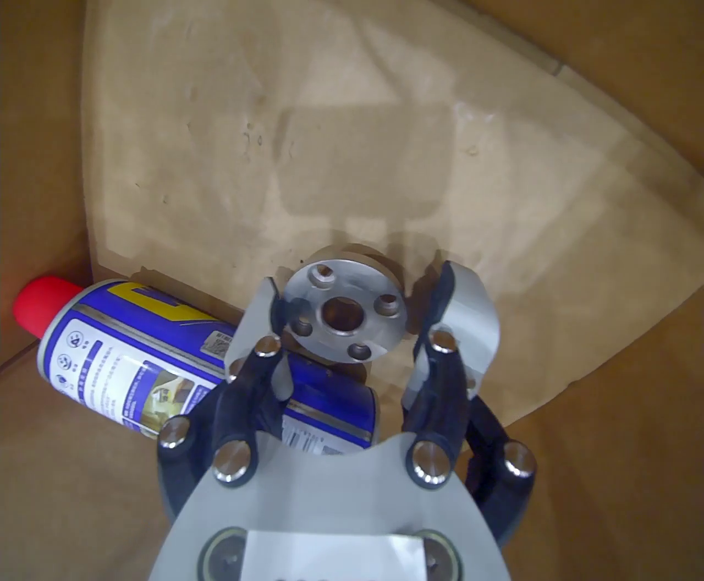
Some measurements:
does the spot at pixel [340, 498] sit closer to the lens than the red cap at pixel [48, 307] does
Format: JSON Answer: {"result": true}
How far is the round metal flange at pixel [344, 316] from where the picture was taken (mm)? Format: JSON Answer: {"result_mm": 125}
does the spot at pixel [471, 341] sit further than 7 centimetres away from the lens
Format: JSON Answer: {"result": true}
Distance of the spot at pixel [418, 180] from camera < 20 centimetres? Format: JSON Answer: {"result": true}
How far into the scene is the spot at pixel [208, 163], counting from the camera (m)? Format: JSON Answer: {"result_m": 0.114}
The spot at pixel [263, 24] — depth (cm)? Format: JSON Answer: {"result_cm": 8.5}
